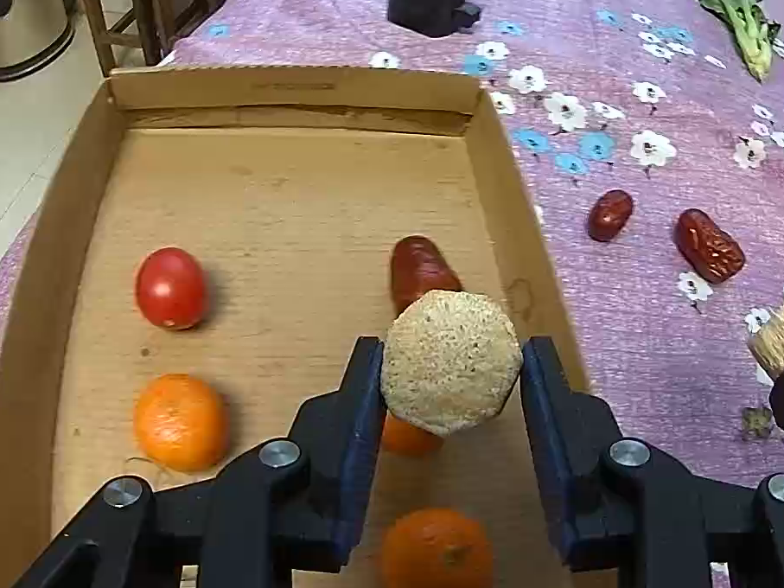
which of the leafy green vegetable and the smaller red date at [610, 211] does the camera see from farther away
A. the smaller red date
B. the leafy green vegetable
B.

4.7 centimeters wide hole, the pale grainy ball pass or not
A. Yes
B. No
A.

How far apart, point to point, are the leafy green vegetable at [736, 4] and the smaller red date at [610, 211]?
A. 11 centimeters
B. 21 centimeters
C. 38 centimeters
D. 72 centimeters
C.

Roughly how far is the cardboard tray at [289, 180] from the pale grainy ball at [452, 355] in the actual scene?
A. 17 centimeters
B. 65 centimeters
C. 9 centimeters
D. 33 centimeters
A.

